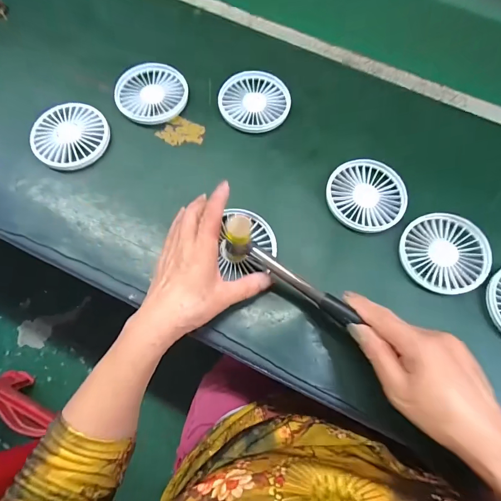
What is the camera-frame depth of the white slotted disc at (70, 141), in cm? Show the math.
Opposite edges: (29, 135), (110, 135)
Physical size across the line of sight ≈ 9.8 cm
Size in the image = 110 − 29 = 81 px
Focal length ≈ 330 px
Depth = focal length × physical size ÷ size in the image = 330 × 9.8 ÷ 81 = 39.9 cm
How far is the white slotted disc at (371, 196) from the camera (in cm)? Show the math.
Opposite edges: (325, 196), (407, 196)
Physical size across the line of sight ≈ 9.4 cm
Size in the image = 407 − 325 = 82 px
Depth = focal length × physical size ÷ size in the image = 330 × 9.4 ÷ 82 = 37.8 cm
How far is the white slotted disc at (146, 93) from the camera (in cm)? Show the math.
Opposite edges: (113, 93), (188, 93)
Physical size across the line of sight ≈ 9.5 cm
Size in the image = 188 − 113 = 75 px
Depth = focal length × physical size ÷ size in the image = 330 × 9.5 ÷ 75 = 41.8 cm
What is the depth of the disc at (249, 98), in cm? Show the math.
Opposite edges: (217, 102), (291, 102)
Physical size across the line of sight ≈ 9.3 cm
Size in the image = 291 − 217 = 74 px
Depth = focal length × physical size ÷ size in the image = 330 × 9.3 ÷ 74 = 41.5 cm
